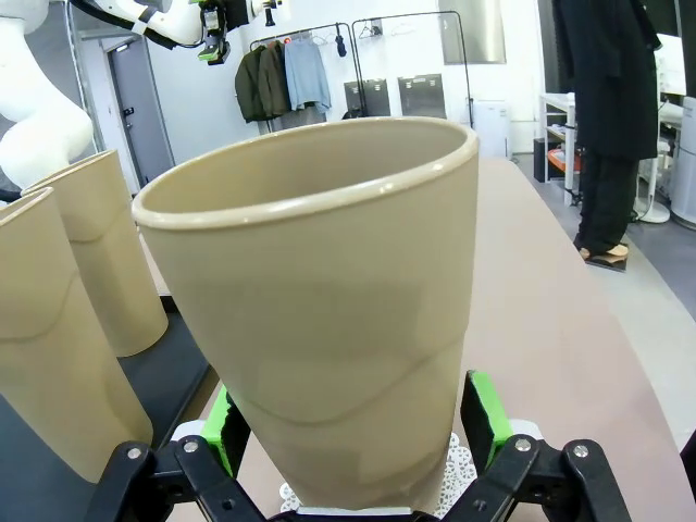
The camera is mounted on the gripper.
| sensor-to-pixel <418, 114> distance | 3.45 metres. |
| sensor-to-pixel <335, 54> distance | 3.29 metres. |
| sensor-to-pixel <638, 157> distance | 1.35 metres. |
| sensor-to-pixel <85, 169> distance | 0.22 metres. |
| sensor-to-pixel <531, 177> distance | 2.90 metres. |
